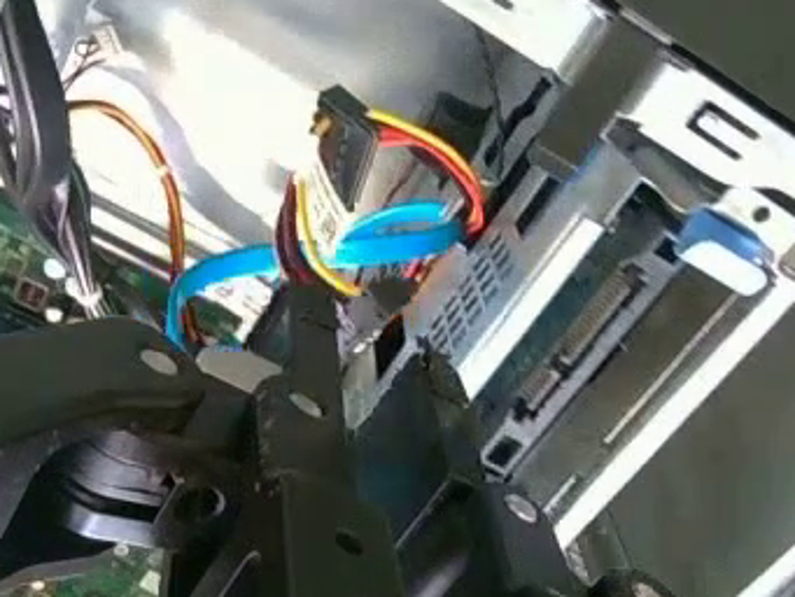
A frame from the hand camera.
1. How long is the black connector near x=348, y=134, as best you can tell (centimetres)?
Roughly 2.3 cm
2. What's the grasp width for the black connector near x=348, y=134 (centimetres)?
Roughly 1.3 cm
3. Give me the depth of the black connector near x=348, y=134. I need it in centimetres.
Roughly 19.5 cm
